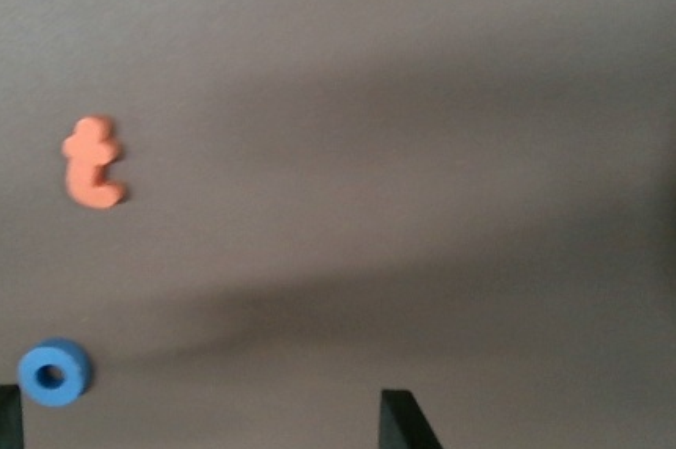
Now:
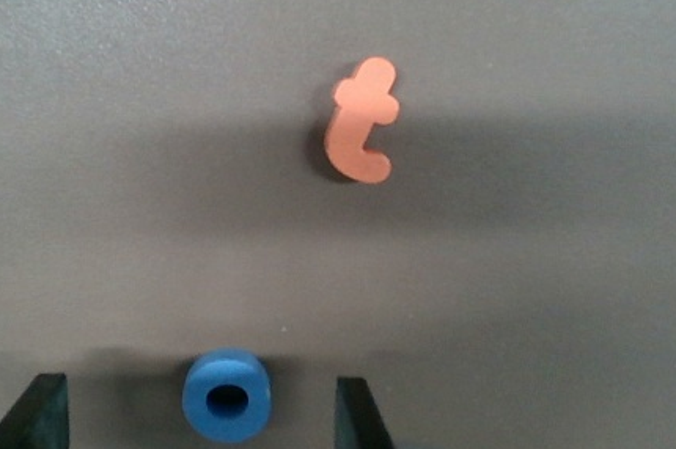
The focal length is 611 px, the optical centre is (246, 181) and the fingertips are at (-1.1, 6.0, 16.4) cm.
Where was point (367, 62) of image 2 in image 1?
[80, 121]
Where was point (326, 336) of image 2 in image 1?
[115, 319]
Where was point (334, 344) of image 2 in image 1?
[123, 324]
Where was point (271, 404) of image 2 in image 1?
[87, 373]
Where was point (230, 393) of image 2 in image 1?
[51, 370]
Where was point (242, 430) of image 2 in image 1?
[66, 395]
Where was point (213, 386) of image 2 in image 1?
[37, 368]
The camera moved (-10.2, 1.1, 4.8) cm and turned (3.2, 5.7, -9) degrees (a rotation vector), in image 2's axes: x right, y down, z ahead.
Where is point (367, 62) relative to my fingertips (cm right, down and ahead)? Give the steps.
Match in image 1: (80, 121)
Lens distortion: small
With the camera's turn undone = (80, 121) rotated by (-3.2, -5.7, 9) degrees = (23, 123)
Shift in x = 23 - 367 = -344 px
Pixels from centre = 23 - 246 = -223 px
Depth = (focal length * move right - pixels from centre * move ahead) / shift = (611 * (-10.2) - (-223) * 4.8) / (-344) = (-6232.2 - (-1070.4)) / (-344) = -5161.8 / (-344) = 15.0 cm
Right of the camera = (x - centre x) * depth / focal length = (367 - 246) * 15.0 / 611 = 3.0 cm
Down from the camera = (y - centre y) * depth / focal length = (62 - 181) * 15.0 / 611 = -2.9 cm
Offset = (right, down, depth) - fingertips = (3.0, -2.9, 15.0) - (-1.1, 6.0, 16.4) = (4.1, -8.9, -1.4) cm
Between the fingers? no
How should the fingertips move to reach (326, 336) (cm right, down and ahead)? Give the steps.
Match in image 1: (115, 319)
Lens distortion: small
With the camera's turn undone = (115, 319) rotated by (-3.2, -5.7, 9) degrees = (24, 332)
Shift in x = 24 - 326 = -302 px
Pixels from centre = 24 - 246 = -222 px
Depth = (focal length * move right - pixels from centre * move ahead) / shift = (611 * (-10.2) - (-222) * 4.8) / (-302) = (-6232.2 - (-1065.6)) / (-302) = -5166.6 / (-302) = 17.1 cm
Right of the camera = (x - centre x) * depth / focal length = (326 - 246) * 17.1 / 611 = 2.2 cm
Down from the camera = (y - centre y) * depth / focal length = (336 - 181) * 17.1 / 611 = 4.3 cm
Offset = (right, down, depth) - fingertips = (2.2, 4.3, 17.1) - (-1.1, 6.0, 16.4) = (3.3, -1.7, 0.7) cm
Between the fingers? maybe
